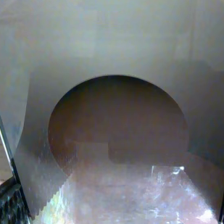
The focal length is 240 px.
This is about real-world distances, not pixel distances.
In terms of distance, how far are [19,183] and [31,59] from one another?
0.044 meters

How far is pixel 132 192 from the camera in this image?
0.085 metres

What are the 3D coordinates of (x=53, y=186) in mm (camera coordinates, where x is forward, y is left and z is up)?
(86, 21, -27)

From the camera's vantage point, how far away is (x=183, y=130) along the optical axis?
0.073 metres

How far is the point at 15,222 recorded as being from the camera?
79 mm

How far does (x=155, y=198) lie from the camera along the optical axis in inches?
3.34

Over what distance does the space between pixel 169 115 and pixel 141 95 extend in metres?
0.011

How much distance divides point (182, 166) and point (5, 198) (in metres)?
0.058

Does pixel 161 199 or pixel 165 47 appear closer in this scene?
pixel 165 47

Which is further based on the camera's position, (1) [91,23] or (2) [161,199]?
(2) [161,199]

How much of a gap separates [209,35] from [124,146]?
0.042 meters

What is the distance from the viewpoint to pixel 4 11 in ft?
0.205

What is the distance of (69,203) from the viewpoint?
8.9 cm

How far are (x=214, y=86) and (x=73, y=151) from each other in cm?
4.9

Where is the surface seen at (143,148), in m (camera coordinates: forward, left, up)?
(0.077, -0.010, -0.012)

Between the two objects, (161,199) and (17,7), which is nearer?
(17,7)

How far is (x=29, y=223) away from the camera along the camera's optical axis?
90 mm

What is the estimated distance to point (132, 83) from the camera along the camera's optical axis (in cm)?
6.8

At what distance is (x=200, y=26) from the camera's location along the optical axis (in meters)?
0.060

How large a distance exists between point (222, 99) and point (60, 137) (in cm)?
5.2

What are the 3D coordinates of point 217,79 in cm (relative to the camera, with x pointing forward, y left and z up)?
(6.5, -3.0, 0.9)
